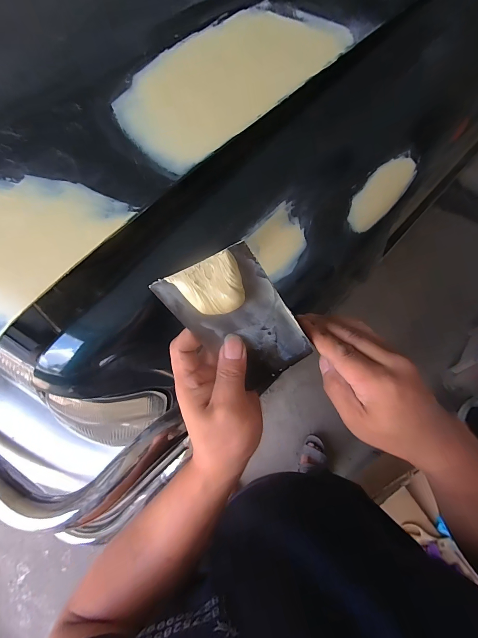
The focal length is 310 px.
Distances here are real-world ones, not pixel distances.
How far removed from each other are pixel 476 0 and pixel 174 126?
77.2cm

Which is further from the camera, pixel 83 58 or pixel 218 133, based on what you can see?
pixel 83 58

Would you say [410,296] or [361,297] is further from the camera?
[361,297]

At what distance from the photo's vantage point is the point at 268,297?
9.70 inches

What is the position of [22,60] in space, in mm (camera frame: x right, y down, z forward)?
(-302, -360, 434)

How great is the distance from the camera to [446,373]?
5.063 feet

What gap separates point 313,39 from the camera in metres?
0.448

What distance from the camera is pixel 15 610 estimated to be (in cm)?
116.5

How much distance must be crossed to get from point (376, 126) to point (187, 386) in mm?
546

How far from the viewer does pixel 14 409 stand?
0.697 metres

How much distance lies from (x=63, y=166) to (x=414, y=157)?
58.8cm

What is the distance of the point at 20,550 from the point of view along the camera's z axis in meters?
1.251

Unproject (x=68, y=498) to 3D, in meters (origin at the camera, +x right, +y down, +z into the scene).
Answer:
(-0.178, 0.187, 0.325)

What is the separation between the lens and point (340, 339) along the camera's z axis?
0.255 meters

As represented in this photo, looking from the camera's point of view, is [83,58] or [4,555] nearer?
[83,58]

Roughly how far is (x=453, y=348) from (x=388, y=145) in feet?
6.312

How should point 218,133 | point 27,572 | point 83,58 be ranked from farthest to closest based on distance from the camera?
point 27,572
point 83,58
point 218,133

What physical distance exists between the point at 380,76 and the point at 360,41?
2.51 inches

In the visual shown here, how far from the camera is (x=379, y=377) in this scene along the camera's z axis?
22.9 cm

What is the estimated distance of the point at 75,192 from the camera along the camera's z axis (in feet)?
1.195

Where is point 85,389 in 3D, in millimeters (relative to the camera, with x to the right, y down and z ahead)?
(-231, 106, 467)

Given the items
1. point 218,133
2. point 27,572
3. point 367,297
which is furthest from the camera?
point 367,297

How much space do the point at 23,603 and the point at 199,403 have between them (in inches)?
61.91
